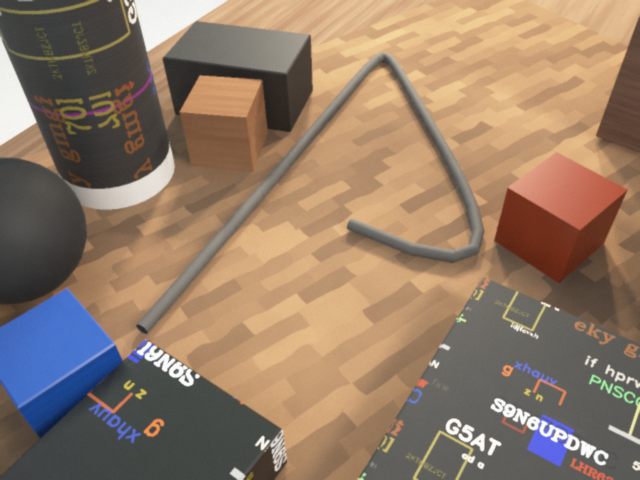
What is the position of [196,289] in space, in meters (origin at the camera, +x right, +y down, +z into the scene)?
(-0.060, 0.024, 0.298)

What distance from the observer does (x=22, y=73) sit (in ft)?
0.94

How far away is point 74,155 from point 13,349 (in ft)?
0.39

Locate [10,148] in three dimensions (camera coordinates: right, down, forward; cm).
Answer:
(-19.2, -5.7, 38.4)

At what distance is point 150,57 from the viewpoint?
45.7 cm

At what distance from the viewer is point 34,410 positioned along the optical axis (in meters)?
0.22

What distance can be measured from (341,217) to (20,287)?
15.8 centimetres

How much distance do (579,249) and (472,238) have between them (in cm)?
5.0

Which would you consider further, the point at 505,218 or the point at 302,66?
the point at 302,66

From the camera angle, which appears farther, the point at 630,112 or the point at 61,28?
the point at 630,112

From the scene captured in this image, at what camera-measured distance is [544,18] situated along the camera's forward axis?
0.48 m

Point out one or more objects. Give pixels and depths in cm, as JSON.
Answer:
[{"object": "block", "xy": [225, 122], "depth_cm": 33.7}]

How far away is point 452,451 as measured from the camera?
0.22 m

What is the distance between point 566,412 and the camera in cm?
22.6

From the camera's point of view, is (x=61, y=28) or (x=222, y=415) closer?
(x=222, y=415)

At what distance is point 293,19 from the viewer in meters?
0.49

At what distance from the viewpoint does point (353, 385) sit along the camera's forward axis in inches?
10.22

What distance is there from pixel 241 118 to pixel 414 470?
0.20m
